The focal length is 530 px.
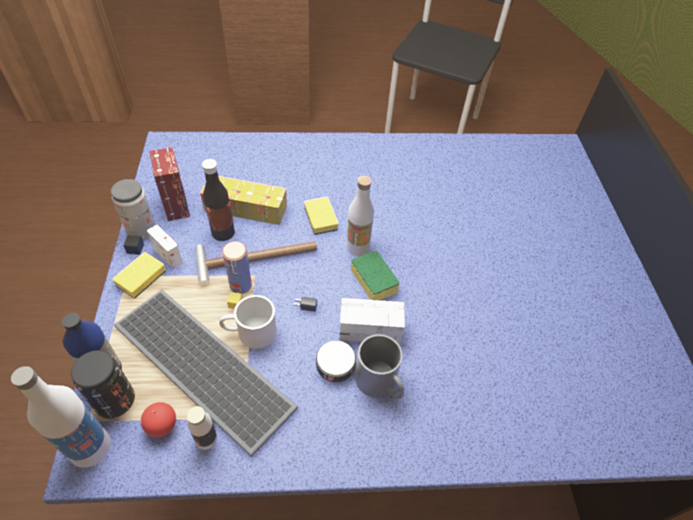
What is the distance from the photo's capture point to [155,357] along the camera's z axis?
3.673 feet

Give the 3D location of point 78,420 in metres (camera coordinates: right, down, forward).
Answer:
(-0.446, 0.268, 0.885)

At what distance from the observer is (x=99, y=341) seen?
100.2 centimetres

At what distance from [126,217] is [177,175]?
0.153 meters

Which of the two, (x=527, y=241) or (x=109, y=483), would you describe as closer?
(x=109, y=483)

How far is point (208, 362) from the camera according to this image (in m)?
1.118

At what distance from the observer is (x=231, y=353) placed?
1.137 meters

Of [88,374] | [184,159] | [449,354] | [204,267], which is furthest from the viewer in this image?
[184,159]

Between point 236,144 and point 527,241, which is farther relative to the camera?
point 236,144

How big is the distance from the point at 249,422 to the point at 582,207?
106.6 cm

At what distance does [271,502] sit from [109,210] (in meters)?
1.504

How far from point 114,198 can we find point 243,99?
165.8cm

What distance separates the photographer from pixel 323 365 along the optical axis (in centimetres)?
110.7

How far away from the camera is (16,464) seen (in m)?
1.721

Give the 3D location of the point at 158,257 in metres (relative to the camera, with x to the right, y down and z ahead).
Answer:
(-0.461, -0.005, 1.307)

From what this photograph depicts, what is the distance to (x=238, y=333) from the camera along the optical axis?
1154 mm

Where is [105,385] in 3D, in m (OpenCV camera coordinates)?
(-0.436, 0.226, 0.961)

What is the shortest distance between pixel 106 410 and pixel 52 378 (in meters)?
1.087

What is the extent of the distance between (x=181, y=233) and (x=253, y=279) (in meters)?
0.243

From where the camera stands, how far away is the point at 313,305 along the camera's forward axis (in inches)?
47.65

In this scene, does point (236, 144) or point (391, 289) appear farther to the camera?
point (236, 144)

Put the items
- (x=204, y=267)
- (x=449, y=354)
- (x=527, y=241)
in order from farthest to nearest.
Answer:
(x=527, y=241) > (x=204, y=267) > (x=449, y=354)

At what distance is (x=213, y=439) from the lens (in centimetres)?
101.2
